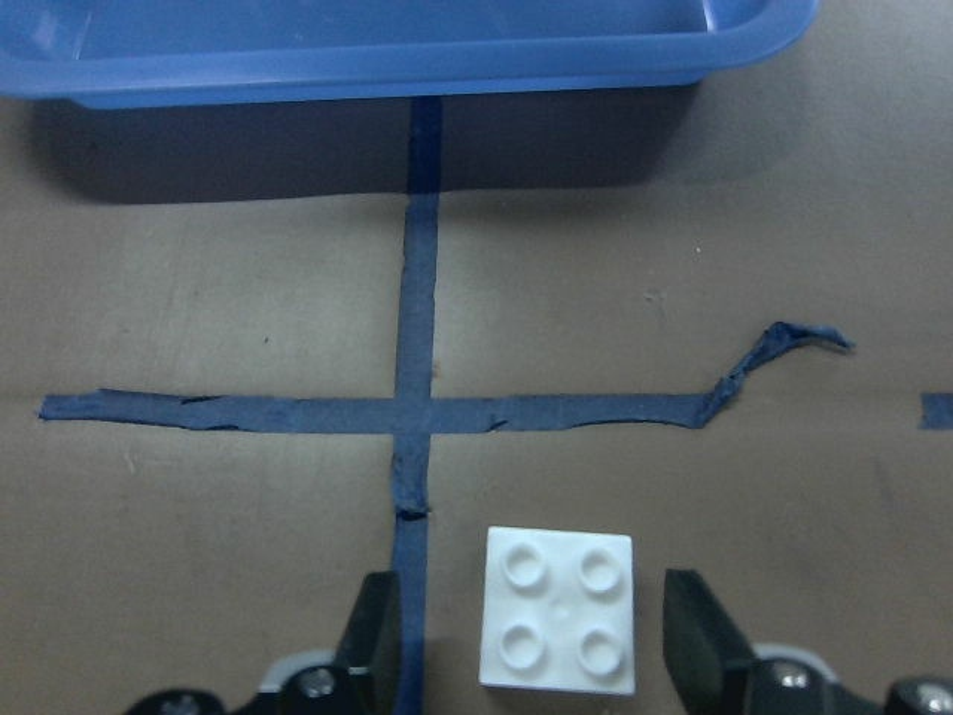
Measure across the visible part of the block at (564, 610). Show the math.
True span ~ 3.1 cm
Endpoints: (485, 606), (632, 614)
Span in pixels = sqrt((632 - 485)**2 + (614 - 606)**2) = 147 px
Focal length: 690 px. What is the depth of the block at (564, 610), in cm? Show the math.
Depth = focal length * true span / span in pixels = 690 * 3.1 / 147 = 14.6 cm
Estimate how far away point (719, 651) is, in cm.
11.8
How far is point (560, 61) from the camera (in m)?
0.193
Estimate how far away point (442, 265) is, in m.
0.205
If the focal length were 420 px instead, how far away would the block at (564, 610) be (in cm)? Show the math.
Depth = focal length * true span / span in pixels = 420 * 3.1 / 147 = 8.9 cm
